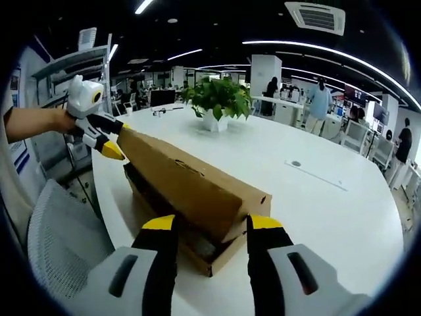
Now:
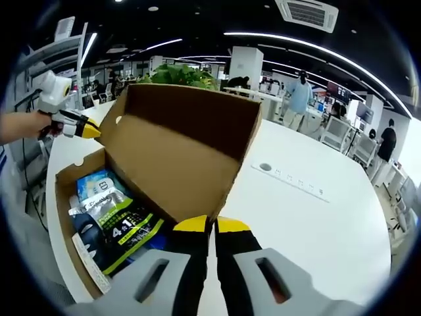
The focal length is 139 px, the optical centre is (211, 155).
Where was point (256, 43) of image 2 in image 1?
[273, 50]
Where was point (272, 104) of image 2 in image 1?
[294, 111]
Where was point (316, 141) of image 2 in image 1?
[337, 145]
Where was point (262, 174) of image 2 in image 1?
[294, 169]
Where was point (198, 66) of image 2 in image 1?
[219, 76]
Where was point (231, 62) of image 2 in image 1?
[251, 70]
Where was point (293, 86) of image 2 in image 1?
[312, 92]
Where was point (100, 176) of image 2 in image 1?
hidden
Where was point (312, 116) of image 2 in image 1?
[332, 122]
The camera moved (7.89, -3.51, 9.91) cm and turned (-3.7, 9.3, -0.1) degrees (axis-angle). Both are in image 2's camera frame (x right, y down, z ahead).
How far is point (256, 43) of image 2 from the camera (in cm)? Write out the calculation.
In image 1: (273, 50)
Lens distortion: too large to triangulate
Depth by eye ≈ 362.7 cm
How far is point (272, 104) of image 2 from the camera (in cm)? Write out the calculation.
In image 1: (294, 111)
Lens distortion: too large to triangulate
Depth by eye ≈ 275.2 cm
